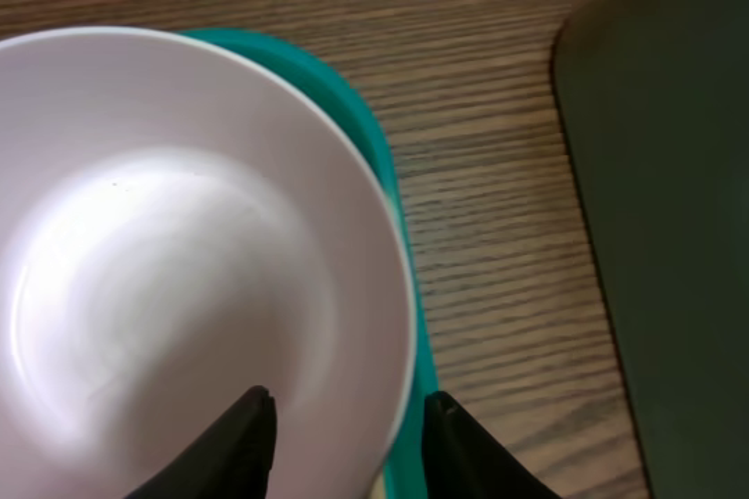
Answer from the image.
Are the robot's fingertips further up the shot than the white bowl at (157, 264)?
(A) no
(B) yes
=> (A)
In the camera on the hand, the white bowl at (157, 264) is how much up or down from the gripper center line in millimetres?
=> 12 millimeters up
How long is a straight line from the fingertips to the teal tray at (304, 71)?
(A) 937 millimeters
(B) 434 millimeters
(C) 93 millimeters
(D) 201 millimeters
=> (C)
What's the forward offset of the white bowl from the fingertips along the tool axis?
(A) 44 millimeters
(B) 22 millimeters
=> (A)
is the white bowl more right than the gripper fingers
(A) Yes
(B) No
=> (B)
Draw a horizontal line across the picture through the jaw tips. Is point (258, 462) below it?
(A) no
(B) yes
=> (B)
